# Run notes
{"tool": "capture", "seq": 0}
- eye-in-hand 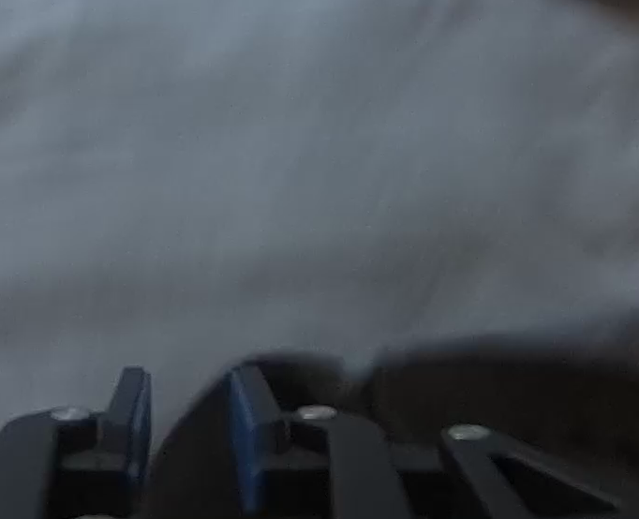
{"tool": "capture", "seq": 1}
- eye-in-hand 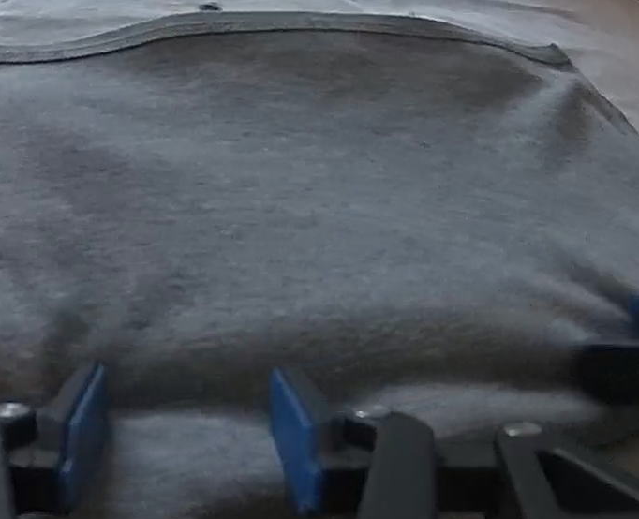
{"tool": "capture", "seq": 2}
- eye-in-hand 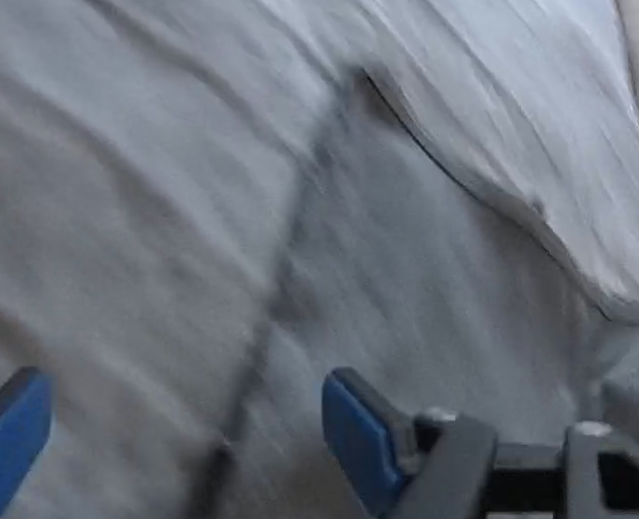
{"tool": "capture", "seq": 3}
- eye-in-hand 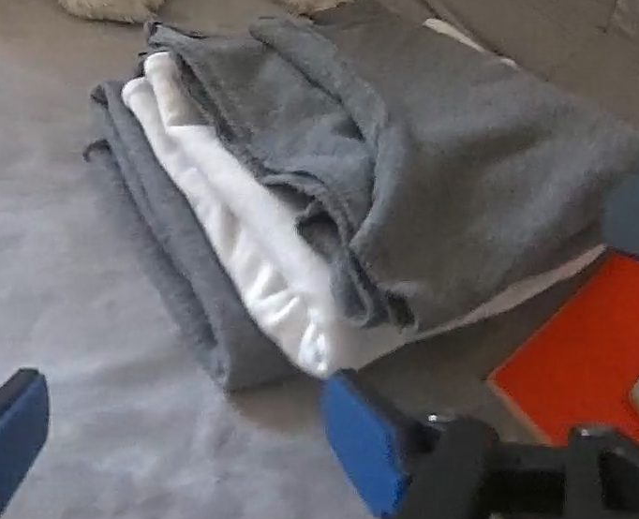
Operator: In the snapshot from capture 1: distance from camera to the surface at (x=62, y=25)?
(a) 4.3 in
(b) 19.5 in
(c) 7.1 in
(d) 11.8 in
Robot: d
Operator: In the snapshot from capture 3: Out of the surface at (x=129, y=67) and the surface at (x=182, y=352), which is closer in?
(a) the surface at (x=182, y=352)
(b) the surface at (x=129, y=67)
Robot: a
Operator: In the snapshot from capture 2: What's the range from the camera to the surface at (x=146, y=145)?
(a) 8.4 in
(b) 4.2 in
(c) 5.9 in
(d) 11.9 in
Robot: a
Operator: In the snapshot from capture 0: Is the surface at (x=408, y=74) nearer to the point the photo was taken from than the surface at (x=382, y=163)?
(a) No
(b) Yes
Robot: a
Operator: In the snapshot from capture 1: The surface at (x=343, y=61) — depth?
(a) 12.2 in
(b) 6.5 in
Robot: a
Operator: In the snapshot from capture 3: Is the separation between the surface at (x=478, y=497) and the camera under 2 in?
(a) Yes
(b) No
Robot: b
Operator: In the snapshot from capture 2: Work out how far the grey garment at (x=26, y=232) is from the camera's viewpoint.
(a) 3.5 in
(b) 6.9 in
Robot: b
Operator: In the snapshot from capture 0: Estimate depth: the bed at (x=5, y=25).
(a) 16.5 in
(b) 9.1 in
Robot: a
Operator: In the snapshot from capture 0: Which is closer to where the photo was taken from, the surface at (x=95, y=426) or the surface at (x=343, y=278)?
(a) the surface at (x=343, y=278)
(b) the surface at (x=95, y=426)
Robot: b
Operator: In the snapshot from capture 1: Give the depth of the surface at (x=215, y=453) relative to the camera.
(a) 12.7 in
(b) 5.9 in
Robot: b
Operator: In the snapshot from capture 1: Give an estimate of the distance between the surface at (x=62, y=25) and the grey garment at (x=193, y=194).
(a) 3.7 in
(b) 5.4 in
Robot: b
